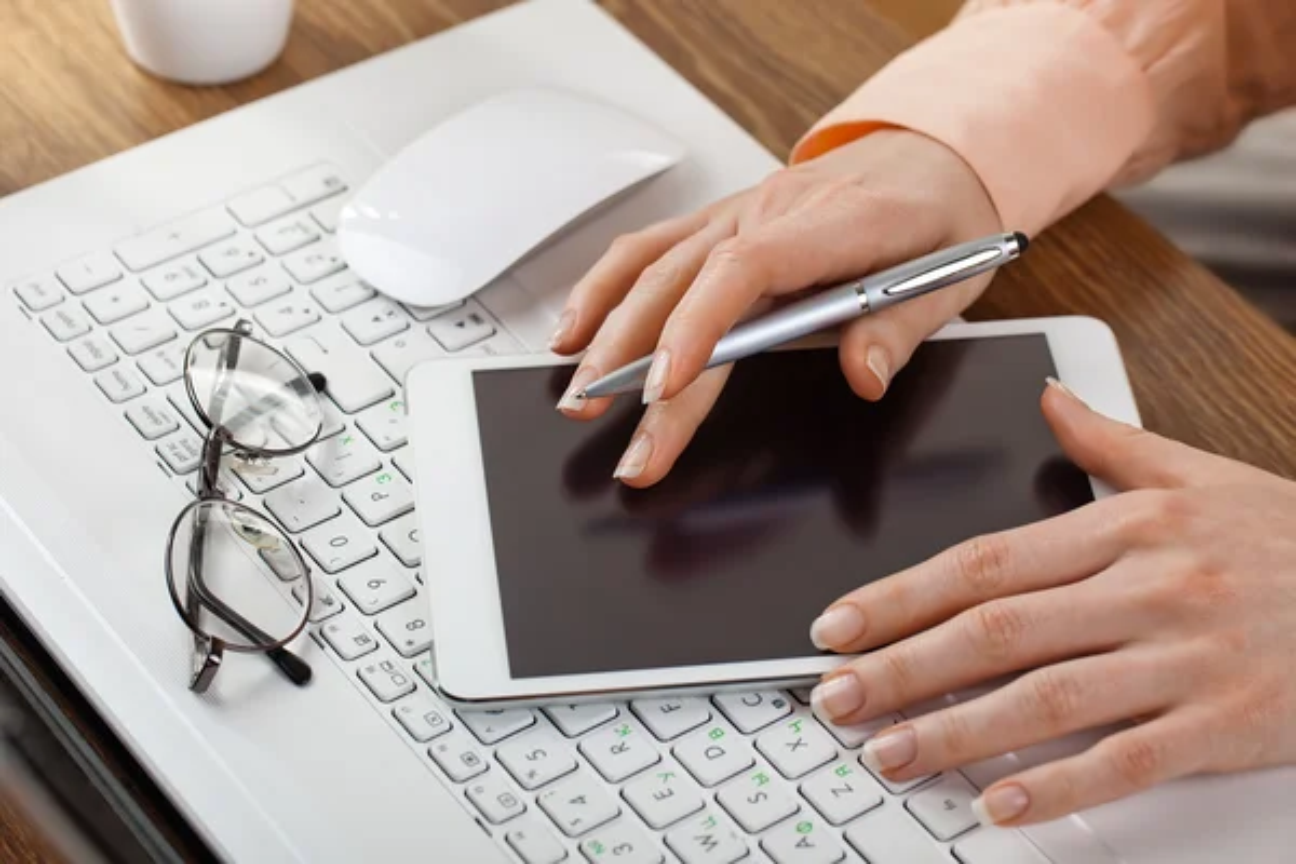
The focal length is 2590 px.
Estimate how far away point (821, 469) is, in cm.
72.8
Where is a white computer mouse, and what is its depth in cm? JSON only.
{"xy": [493, 189], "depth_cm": 79.1}
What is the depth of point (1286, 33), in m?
0.899
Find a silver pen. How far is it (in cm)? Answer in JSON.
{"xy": [837, 305], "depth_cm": 75.2}
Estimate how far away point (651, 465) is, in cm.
72.0
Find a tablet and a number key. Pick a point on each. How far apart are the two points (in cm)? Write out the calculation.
Tablet: at (724, 506), depth ≈ 71.9 cm
Number key: at (536, 759), depth ≈ 67.5 cm
Difference in the image plane ≈ 8.2 cm
Depth difference = 71.9 - 67.5 = 4.4 cm
Total distance = sqrt(difference in the image plane^2 + depth difference^2) = sqrt(8.2^2 + 4.4^2) = 9.3 cm
